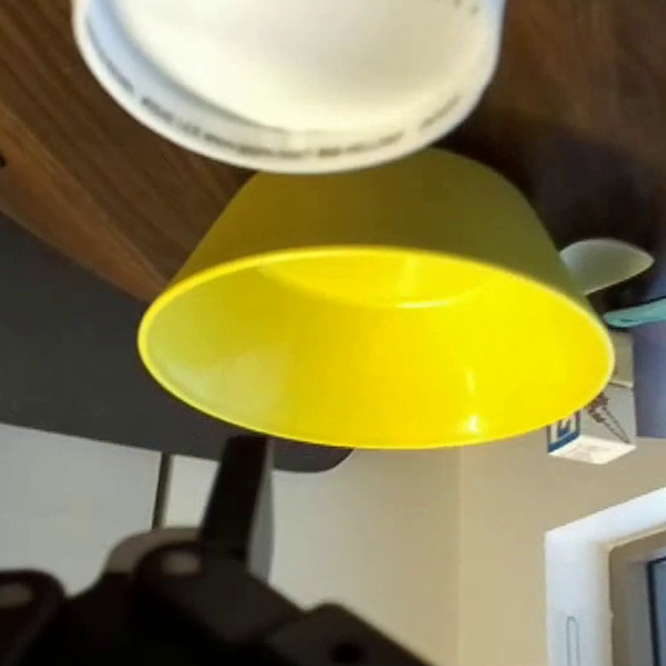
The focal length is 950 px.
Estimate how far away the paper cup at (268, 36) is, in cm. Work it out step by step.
Real size ~ 6.3 cm
Edges: (74, 36), (500, 36)
Size in pixels = 500 - 74 = 426 px
Depth = focal length * real size / size in pixels = 950 * 6.3 / 426 = 14.0 cm
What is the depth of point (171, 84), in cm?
15.4
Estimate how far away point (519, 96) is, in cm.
31.1
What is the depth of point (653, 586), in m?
1.58
